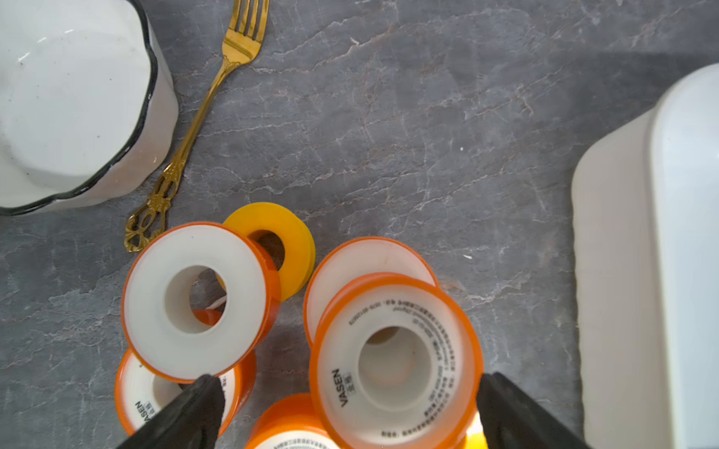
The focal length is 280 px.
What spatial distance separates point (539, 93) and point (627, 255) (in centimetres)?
12.2

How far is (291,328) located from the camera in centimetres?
18.2

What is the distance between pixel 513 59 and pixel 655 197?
5.13 inches

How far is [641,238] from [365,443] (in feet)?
0.526

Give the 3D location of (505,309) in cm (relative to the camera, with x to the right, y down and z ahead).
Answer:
(9.9, 5.5, 19.2)

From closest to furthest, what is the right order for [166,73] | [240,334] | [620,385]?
[240,334]
[620,385]
[166,73]

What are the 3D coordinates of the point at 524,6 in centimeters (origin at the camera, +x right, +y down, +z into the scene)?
(12.5, -15.5, 21.7)

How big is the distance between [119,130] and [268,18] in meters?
0.127

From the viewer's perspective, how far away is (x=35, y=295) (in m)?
0.173

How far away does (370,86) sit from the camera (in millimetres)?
202

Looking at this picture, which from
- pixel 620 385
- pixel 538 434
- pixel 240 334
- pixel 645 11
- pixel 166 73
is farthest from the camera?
pixel 645 11

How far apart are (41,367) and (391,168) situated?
0.262m

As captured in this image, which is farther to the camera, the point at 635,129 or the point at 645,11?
the point at 645,11

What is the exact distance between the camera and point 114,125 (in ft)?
0.581

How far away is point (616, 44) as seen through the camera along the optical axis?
8.59 inches

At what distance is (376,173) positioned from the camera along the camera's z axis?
0.196m

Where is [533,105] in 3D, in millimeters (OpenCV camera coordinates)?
(127, -82, 209)

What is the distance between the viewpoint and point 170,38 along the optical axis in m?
0.195

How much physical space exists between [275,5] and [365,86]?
0.088 m

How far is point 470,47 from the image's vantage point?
0.211m

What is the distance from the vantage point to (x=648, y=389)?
13.5 centimetres

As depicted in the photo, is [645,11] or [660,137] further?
[645,11]

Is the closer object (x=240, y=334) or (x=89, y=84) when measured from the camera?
(x=240, y=334)
